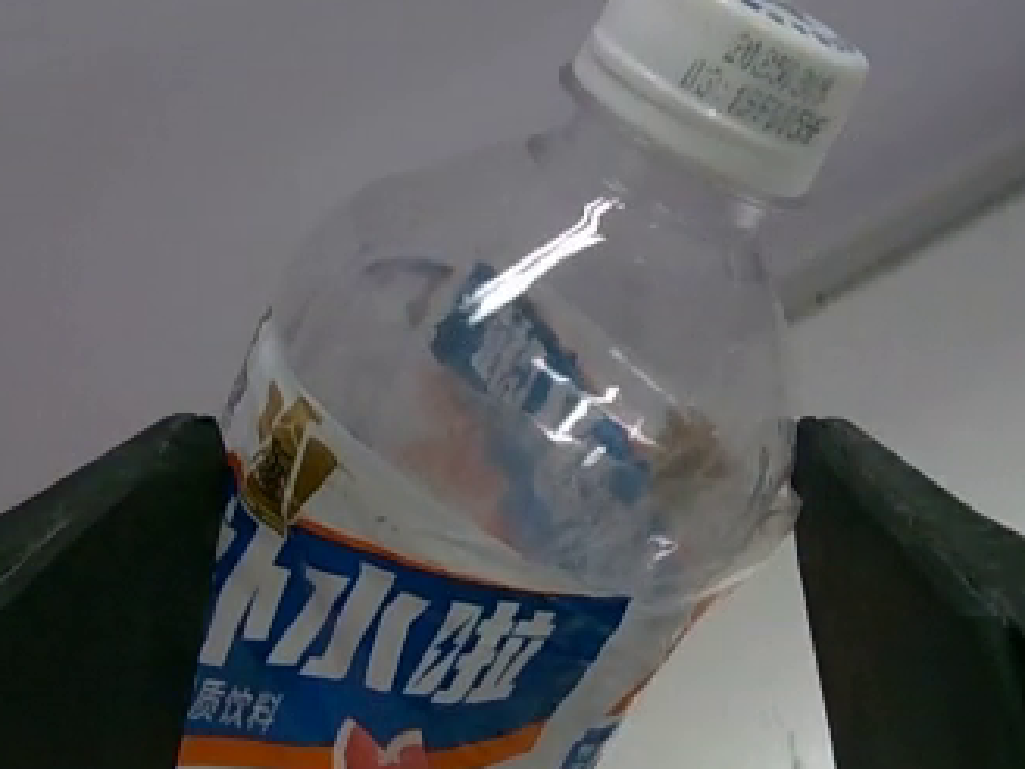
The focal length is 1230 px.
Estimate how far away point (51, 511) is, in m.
0.109
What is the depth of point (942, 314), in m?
0.632
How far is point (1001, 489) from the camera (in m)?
0.568
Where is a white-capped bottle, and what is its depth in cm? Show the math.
Location: (507, 417)
Edge pixels: (232, 460), (750, 562)
Apparent span = √((750 - 232)² + (562 - 460)²) = 528 px
Actual span ≈ 5.9 cm
Distance from the camera = focal length × actual span / apparent span = 1230 × 5.9 / 528 = 13.7 cm
